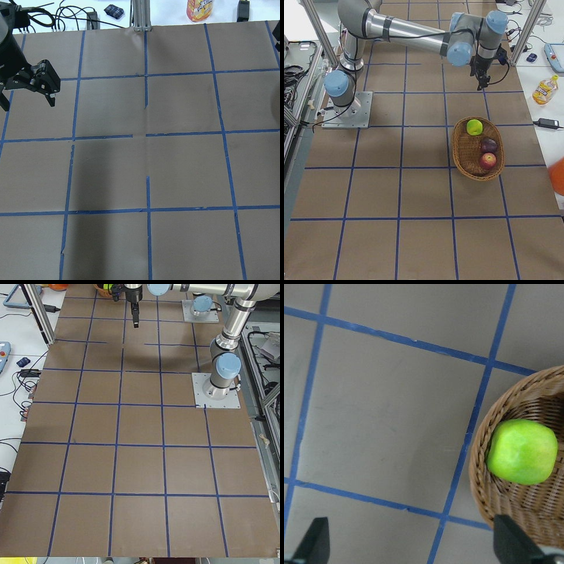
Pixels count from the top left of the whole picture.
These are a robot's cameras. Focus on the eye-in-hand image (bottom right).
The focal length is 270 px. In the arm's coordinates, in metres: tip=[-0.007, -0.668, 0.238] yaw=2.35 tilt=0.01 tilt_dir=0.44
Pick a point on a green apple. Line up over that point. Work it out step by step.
Green apple: pixel (522, 451)
Going straight down, the gripper lands at: (398, 445)
Gap right in the picture ≈ 0.144 m
Gap up in the picture ≈ 0.004 m
Picture right, in the arm's axes = (cos(yaw), sin(yaw)) = (cos(2.35), sin(2.35)) = (-0.703, 0.711)
Picture up, in the arm's axes = (-sin(yaw), cos(yaw)) = (-0.711, -0.703)
Move = gap right × picture right + gap up × picture up = 0.144 × (-0.703, 0.711) + 0.004 × (-0.711, -0.703) = (-0.104, 0.100) m
Goal = tip + move = (-0.007, -0.668) + (-0.104, 0.100) = (-0.111, -0.568) m
Distance to move = √((-0.104)² + 0.100²) = 0.144 m
Already lined up (within 0.02 m)? 0.144 ≥ 0.02, so no
